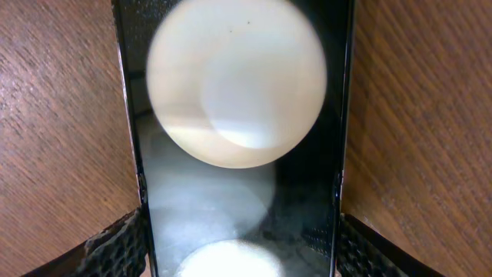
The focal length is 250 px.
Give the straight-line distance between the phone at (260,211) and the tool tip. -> 0.010 m
